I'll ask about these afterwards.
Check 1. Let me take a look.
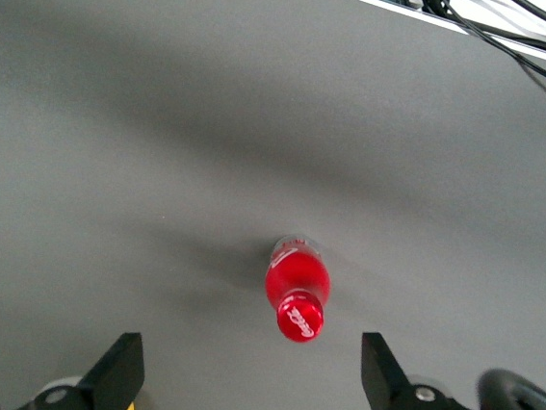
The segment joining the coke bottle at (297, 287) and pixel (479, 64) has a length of 31.0 centimetres.
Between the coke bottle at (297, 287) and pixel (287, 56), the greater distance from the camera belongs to pixel (287, 56).
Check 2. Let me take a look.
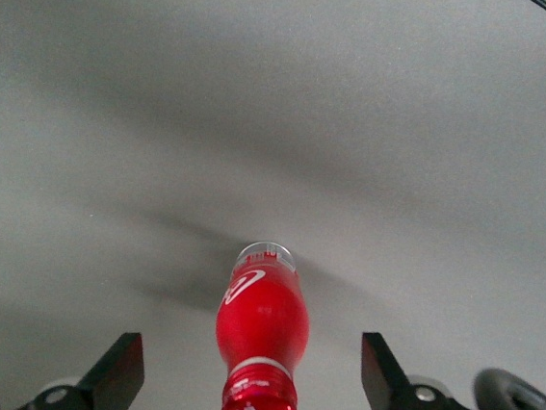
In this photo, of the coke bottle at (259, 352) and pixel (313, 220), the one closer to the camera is the coke bottle at (259, 352).
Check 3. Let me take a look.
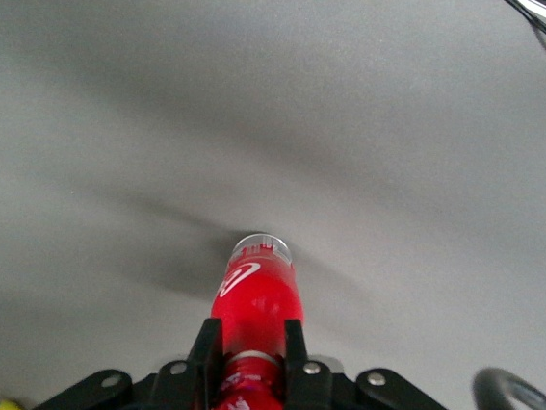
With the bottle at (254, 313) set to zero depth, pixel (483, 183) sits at 15.7 centimetres.
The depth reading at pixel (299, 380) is 10.3 centimetres.
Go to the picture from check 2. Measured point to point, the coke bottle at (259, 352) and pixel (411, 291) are 20.1 centimetres apart.
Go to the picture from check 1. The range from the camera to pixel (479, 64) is 38.0 centimetres.
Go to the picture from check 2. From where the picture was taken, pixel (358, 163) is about 29.6 centimetres away.
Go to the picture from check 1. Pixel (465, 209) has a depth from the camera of 38.7 centimetres.
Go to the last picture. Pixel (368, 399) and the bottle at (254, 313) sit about 7.8 centimetres from each other.
